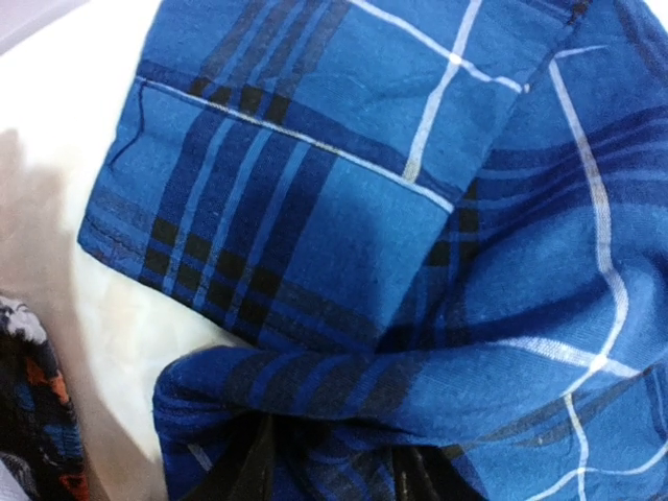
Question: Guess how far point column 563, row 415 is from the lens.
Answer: 9.1 cm

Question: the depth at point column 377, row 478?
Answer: 8.9 cm

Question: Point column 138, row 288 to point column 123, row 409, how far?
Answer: 4.3 cm

